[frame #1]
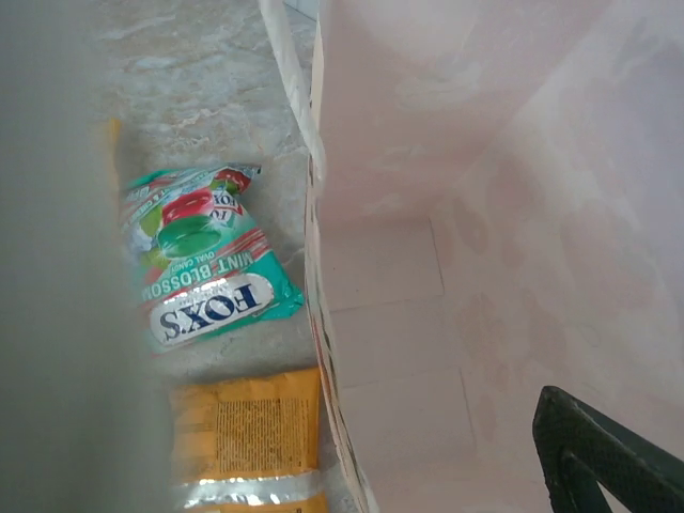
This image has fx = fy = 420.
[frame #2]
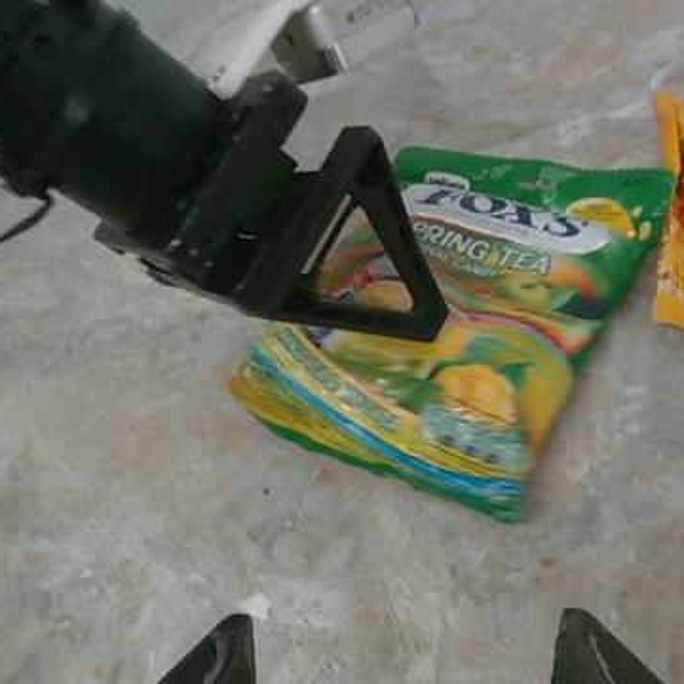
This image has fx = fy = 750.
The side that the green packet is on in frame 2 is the right.
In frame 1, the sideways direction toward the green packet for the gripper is left.
